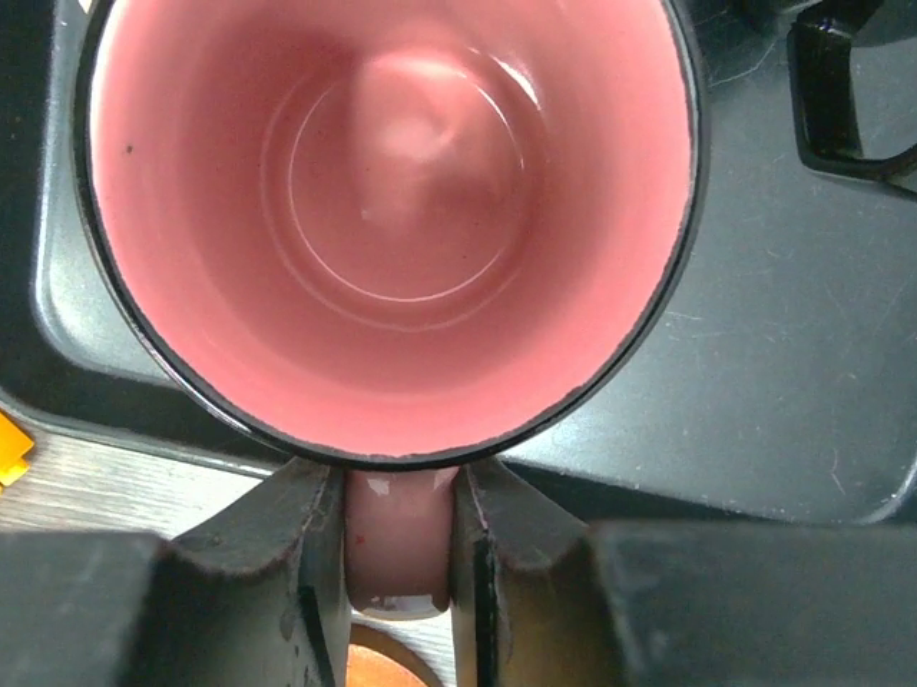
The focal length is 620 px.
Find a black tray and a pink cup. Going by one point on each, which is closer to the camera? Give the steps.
Black tray: at (815, 401), depth ≈ 21.3 cm
Pink cup: at (389, 178), depth ≈ 12.9 cm
Compare the depths: 12.9 < 21.3
Closer to the camera: pink cup
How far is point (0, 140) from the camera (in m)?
0.18
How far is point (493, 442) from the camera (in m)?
0.09
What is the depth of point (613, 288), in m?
0.09
